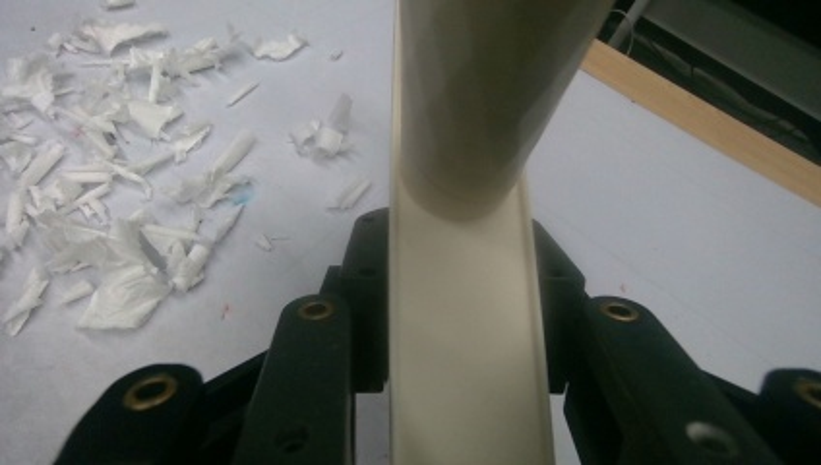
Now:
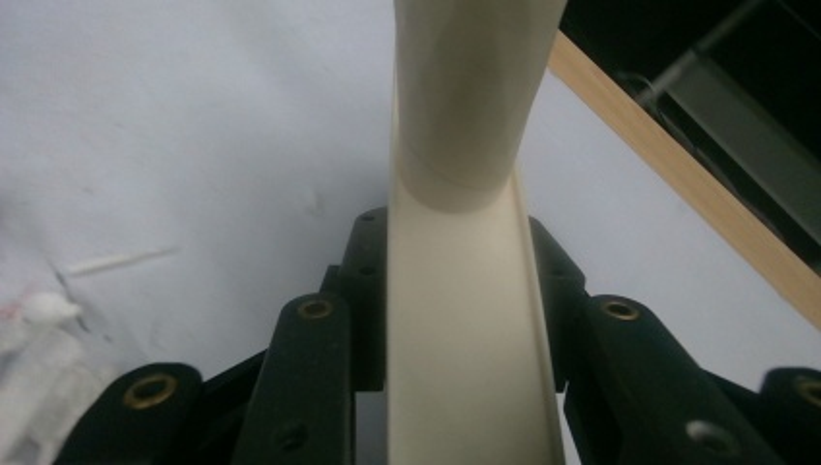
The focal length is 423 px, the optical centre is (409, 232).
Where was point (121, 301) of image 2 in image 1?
[131, 125]
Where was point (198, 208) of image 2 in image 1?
[171, 82]
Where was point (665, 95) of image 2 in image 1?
[643, 21]
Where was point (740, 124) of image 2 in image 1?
[723, 30]
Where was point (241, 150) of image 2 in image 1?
[194, 52]
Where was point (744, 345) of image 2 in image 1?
[589, 133]
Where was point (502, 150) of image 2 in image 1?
moved
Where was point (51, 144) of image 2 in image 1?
[81, 60]
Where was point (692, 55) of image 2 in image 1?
out of view
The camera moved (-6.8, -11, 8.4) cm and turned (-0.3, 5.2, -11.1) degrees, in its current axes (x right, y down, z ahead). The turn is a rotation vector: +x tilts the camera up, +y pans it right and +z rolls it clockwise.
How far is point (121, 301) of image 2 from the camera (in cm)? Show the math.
In image 1: (131, 125)
Lens distortion: small
With the camera's turn undone = (131, 125) rotated by (0.3, -5.2, 11.1) degrees = (101, 57)
Shift in y = 57 - 301 = -244 px
Pixels from centre = 57 - 232 = -175 px
Depth = (focal length × move down - pixels from centre × move ahead) / shift = (423 × (-11) - (-175) × 8.4) / (-244) = (-4653 - (-1470)) / (-244) = -3183 / (-244) = 13.0 cm
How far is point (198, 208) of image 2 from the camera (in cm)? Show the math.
In image 1: (171, 82)
Lens distortion: small
With the camera's turn undone = (171, 82) rotated by (0.3, -5.2, 11.1) degrees = (154, 22)
Shift in y = 22 - 208 = -186 px
Pixels from centre = 22 - 232 = -210 px
Depth = (focal length × move down - pixels from centre × move ahead) / shift = (423 × (-11) - (-210) × 8.4) / (-186) = (-4653 - (-1764)) / (-186) = -2889 / (-186) = 15.5 cm
